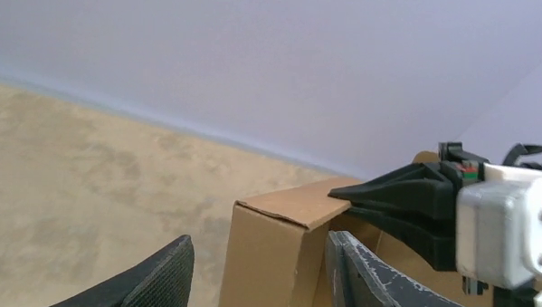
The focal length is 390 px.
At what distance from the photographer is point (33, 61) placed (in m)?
0.59

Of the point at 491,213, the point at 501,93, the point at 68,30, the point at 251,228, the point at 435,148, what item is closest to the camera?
the point at 491,213

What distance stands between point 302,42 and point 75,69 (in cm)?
36.6

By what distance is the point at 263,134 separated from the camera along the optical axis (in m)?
0.81

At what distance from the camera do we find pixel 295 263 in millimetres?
247

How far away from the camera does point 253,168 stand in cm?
74.4

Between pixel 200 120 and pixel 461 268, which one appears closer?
pixel 461 268

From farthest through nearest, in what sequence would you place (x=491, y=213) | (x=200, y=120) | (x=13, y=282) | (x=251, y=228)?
(x=200, y=120), (x=13, y=282), (x=251, y=228), (x=491, y=213)

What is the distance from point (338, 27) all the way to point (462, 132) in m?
0.49

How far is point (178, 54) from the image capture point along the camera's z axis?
63.9 cm

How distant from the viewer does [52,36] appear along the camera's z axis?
574 mm

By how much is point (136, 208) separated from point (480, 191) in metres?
0.47

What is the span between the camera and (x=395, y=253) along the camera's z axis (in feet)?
1.13

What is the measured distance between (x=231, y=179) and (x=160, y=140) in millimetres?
136

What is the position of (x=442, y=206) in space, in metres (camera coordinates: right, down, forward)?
(0.097, 0.030, 0.213)

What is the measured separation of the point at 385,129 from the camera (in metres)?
0.88

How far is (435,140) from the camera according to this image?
3.136 feet

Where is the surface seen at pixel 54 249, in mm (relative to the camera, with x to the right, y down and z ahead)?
(-246, 110, 444)

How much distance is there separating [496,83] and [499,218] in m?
0.83

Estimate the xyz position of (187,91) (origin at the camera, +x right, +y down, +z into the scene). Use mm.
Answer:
(-145, -108, 693)

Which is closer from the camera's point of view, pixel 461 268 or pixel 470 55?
pixel 461 268

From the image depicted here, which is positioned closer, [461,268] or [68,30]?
[461,268]

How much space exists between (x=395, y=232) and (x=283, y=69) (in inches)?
19.40
